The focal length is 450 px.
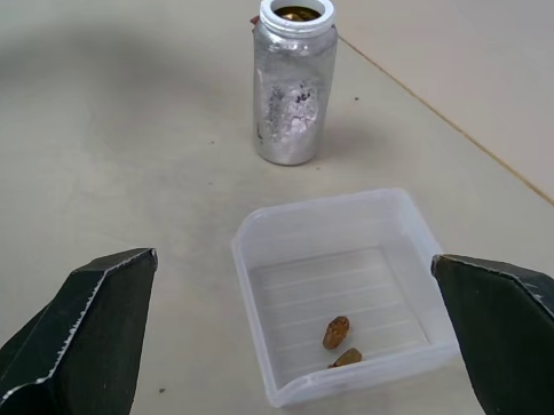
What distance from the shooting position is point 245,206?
1.009ft

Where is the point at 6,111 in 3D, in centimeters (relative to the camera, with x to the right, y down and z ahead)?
(-21.7, -7.7, 35.7)

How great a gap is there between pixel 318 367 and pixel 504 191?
0.193 m

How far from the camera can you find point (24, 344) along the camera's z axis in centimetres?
6.0

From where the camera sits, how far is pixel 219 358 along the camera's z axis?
233 millimetres

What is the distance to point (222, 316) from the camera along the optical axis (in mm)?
251

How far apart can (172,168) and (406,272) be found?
0.576 ft

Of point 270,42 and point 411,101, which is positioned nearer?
point 270,42

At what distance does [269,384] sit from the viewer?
22.0 cm

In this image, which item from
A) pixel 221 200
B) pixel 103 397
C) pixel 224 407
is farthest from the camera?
pixel 221 200

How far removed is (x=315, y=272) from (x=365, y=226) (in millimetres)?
41

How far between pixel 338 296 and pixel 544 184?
185 millimetres

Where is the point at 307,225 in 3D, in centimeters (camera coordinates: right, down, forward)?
(1.8, 1.1, 26.6)

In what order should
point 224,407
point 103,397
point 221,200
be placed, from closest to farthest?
1. point 103,397
2. point 224,407
3. point 221,200

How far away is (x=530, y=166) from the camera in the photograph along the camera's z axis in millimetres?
347

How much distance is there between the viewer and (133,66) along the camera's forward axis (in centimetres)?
40.8

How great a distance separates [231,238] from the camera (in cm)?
28.8

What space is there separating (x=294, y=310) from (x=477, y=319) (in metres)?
0.176

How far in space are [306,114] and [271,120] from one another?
0.93 inches

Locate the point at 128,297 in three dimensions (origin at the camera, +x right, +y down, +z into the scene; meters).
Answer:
(-0.027, 0.017, 0.082)

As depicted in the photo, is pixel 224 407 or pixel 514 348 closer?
pixel 514 348

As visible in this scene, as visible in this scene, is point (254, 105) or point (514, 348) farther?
point (254, 105)

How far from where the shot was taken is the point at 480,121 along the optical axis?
1.248 feet
